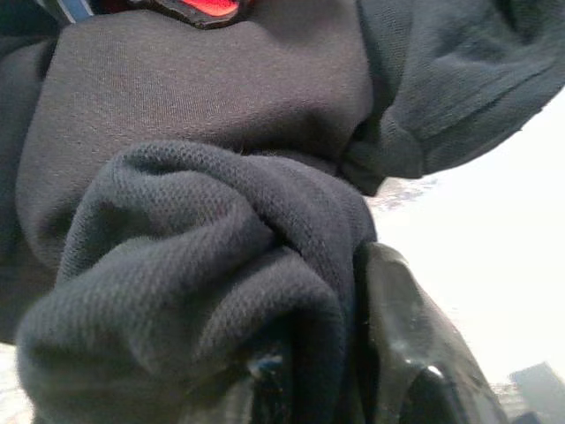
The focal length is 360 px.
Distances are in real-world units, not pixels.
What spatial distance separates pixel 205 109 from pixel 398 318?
7.6 centimetres

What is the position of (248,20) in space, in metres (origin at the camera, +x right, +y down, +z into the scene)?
(-0.013, -0.067, 0.126)

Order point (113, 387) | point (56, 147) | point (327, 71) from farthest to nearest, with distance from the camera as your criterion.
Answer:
point (327, 71)
point (56, 147)
point (113, 387)

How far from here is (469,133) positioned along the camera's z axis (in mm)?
128

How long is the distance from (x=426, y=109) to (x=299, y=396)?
106 millimetres

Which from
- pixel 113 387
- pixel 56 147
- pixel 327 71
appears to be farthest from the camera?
pixel 327 71

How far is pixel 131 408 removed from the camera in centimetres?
6.4

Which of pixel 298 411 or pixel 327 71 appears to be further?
pixel 327 71

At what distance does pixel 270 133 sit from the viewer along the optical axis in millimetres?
110

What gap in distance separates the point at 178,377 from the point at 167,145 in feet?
0.128

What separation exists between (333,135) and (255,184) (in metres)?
0.072

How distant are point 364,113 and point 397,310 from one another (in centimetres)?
8.5

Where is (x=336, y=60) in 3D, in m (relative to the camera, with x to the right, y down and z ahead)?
(0.018, -0.053, 0.125)

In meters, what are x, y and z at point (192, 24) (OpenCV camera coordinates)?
(-0.031, -0.063, 0.119)

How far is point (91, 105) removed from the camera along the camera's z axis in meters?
0.101

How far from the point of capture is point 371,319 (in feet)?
0.210

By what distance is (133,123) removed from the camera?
0.321 ft

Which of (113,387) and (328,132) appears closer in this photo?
(113,387)

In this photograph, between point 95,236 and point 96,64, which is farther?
point 96,64

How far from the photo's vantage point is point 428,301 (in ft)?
0.221

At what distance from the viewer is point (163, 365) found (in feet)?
0.181

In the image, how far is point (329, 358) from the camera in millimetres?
62
